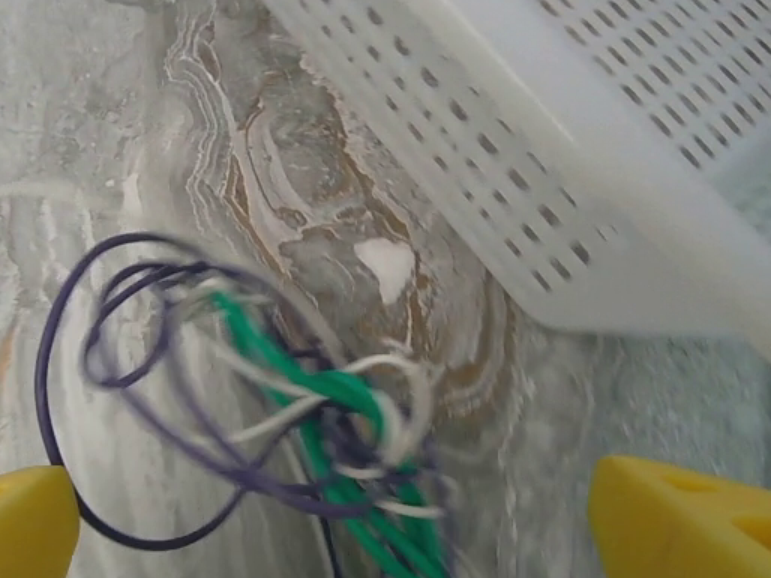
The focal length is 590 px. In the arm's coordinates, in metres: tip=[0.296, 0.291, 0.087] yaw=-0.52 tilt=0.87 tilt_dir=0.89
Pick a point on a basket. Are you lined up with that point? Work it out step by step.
Basket: pixel (564, 132)
Going straight down, the gripper lands at: (283, 505)
Offset right in the picture ≈ 0.029 m
Offset up in the picture ≈ 0.046 m
Picture right, in the arm's axes = (cos(yaw), sin(yaw)) = (cos(-0.52), sin(-0.52)) = (0.868, -0.497)
Picture up, in the arm's axes = (-sin(yaw), cos(yaw)) = (0.497, 0.868)
Move = offset right × picture right + offset up × picture up = 0.029 × (0.868, -0.497) + 0.046 × (0.497, 0.868) = (0.048, 0.026) m
Target = tip + move = (0.296, 0.291) + (0.048, 0.026) = (0.344, 0.317) m
Length of the move = √(0.048² + 0.026²) = 0.055 m
Lined up (within 0.02 m)? 0.055 ≥ 0.02, so no
